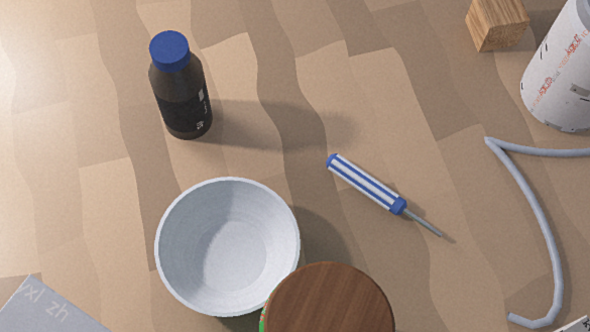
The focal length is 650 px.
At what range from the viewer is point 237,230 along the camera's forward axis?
546 millimetres

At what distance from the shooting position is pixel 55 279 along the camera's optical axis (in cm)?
53.0

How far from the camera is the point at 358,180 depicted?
1.817 ft

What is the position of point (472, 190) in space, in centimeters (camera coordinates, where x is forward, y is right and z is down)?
(56.9, 15.3, 2.1)

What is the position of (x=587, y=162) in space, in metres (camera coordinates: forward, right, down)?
(0.581, 0.257, -0.003)

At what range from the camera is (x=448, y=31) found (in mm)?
638

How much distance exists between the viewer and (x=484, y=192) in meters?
0.57

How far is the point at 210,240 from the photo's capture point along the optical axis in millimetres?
542

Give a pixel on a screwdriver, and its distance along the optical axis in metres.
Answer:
(373, 189), 0.550 metres

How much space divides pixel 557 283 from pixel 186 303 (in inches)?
11.62

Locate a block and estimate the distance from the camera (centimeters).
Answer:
[496, 19], 59.7 centimeters

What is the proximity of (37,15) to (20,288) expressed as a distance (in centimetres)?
40.6

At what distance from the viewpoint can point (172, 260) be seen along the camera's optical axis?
1.703 ft

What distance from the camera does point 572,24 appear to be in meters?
0.50
